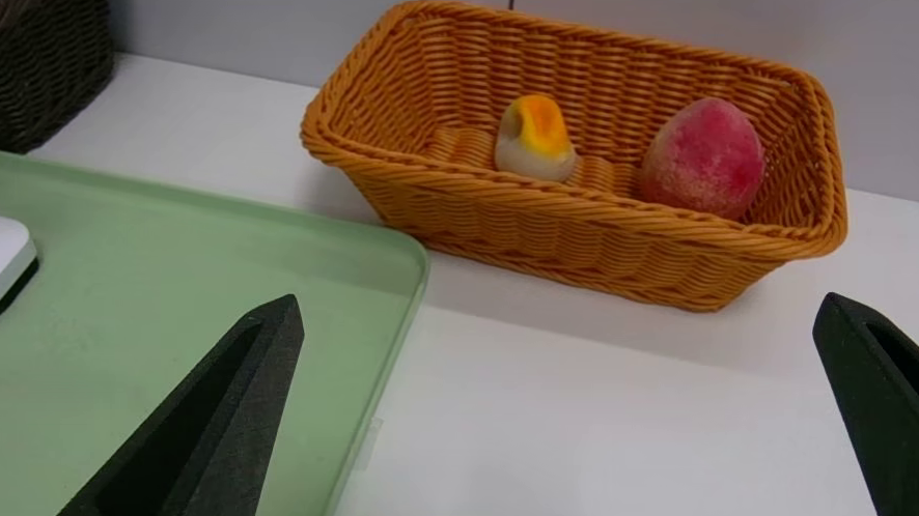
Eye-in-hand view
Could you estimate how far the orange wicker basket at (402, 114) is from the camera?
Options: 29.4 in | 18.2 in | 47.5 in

18.2 in

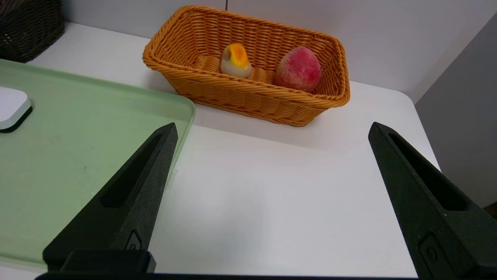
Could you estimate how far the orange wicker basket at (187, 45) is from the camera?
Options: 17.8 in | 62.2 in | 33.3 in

17.8 in

